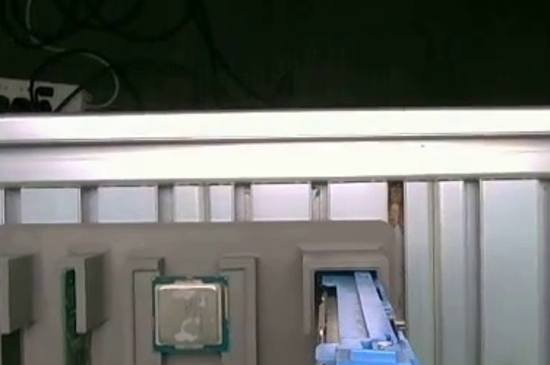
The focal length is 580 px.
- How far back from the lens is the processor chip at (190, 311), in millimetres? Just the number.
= 280
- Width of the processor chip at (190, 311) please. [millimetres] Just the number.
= 35
